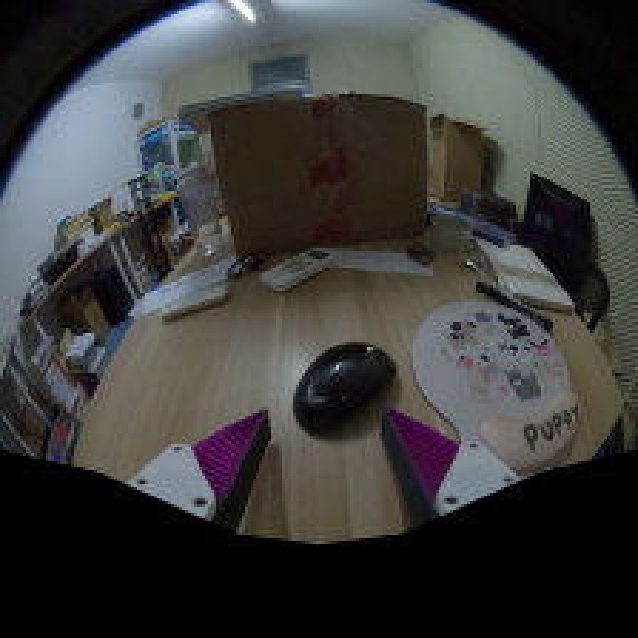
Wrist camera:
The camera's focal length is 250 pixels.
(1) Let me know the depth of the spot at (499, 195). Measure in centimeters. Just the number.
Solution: 149.6
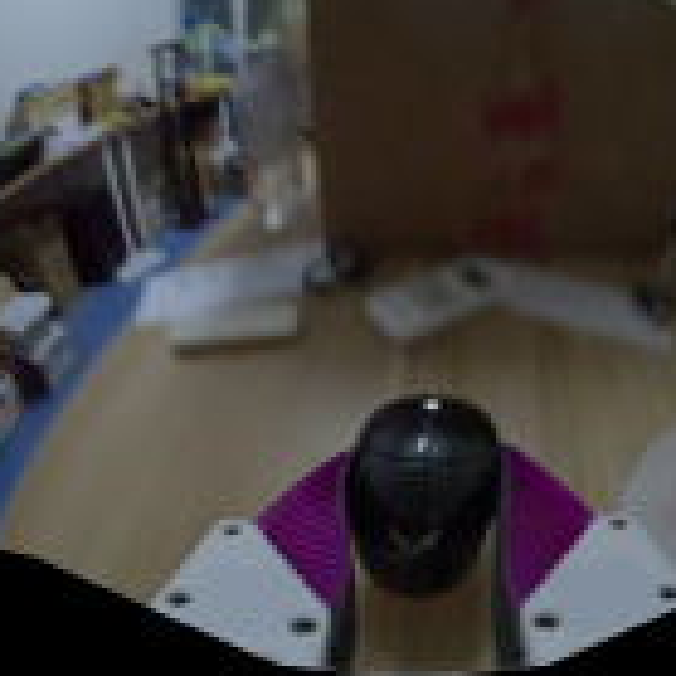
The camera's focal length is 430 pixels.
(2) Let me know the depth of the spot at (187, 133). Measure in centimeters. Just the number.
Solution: 232.8
